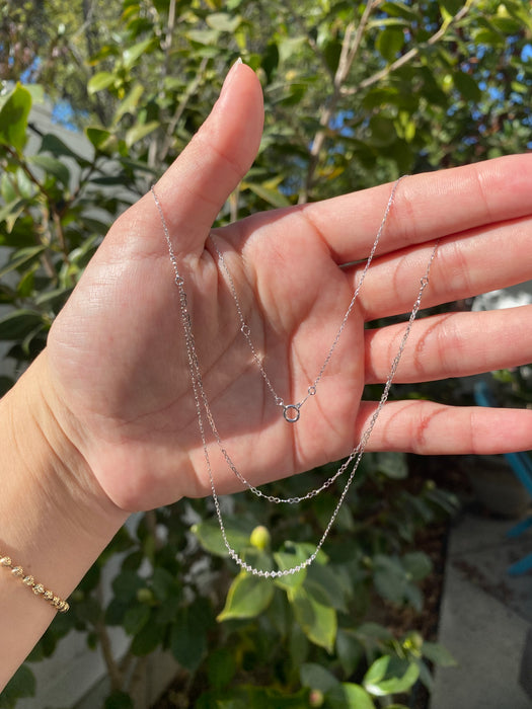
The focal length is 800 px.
* **estimated depth of the green leaf located at <314, 618>:** 0.454 m.
* **farther target (the spot at <193, 209>, the spot at <296, 443>):** The spot at <296, 443>.
* **Euclidean distance the spot at <494, 219> to the green leaf located at <314, 618>:** 0.240 m.
* **depth to the spot at <114, 357>:** 0.383 m.
* **the spot at <494, 219> depth from viewpoint:** 0.386 m.
* **spatial distance the spot at <296, 443> to the spot at <193, 209>:** 0.143 m.
